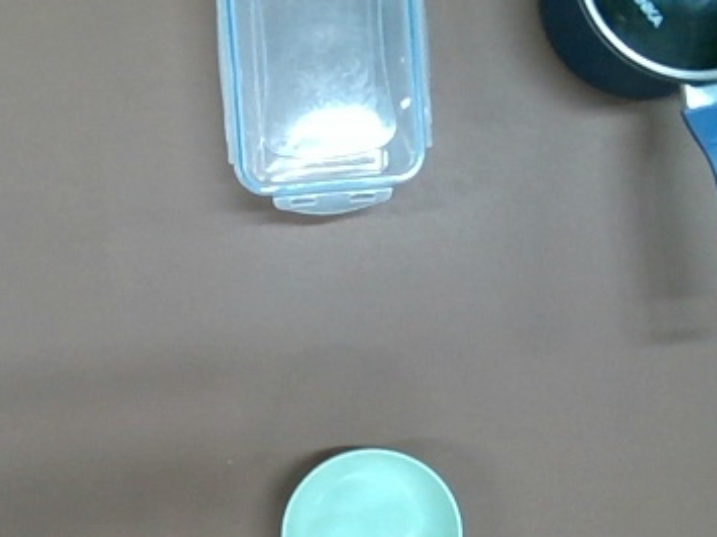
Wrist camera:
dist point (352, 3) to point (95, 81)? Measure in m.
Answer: roughly 0.204 metres
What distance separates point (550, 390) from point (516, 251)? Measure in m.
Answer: roughly 0.114 metres
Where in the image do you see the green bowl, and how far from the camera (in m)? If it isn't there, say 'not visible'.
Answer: (374, 535), 0.620 metres
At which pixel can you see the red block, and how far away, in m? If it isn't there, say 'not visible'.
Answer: not visible
